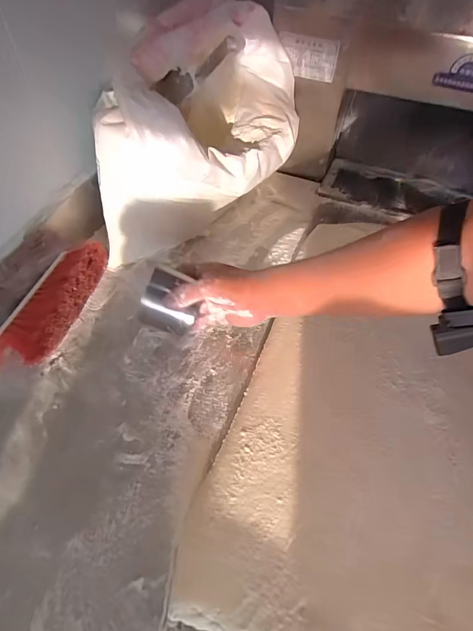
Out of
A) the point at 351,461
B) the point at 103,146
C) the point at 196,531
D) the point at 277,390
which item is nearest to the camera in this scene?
the point at 196,531

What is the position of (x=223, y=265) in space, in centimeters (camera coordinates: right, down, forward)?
(-1.6, -6.3, 50.2)

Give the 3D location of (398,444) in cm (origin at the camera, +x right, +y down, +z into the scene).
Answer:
(19.7, 15.7, 47.3)

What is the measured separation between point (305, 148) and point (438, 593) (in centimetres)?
96.8

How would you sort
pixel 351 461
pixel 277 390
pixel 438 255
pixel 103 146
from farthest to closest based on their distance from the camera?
pixel 103 146 > pixel 277 390 > pixel 351 461 > pixel 438 255

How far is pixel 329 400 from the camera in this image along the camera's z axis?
1.678 feet

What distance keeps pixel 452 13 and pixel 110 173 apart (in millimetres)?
585

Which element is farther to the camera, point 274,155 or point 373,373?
point 274,155

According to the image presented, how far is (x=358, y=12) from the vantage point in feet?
2.11

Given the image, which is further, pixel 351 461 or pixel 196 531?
pixel 351 461

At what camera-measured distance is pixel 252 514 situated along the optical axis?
1.385 feet

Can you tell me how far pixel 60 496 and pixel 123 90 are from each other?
0.51 m

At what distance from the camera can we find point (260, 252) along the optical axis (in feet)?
2.29

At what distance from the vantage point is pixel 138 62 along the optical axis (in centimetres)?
53.0

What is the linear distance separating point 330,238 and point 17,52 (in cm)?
67.0

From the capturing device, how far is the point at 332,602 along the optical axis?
0.38 m

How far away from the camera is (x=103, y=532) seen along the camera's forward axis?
430 millimetres

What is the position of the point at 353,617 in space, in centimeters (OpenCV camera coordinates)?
(11.2, 28.8, 36.9)

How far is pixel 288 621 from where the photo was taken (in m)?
0.37

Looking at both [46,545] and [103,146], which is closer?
[46,545]

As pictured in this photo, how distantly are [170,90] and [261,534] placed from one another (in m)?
0.64

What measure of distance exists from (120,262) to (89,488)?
377mm

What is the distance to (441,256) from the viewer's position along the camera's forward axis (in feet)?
1.19
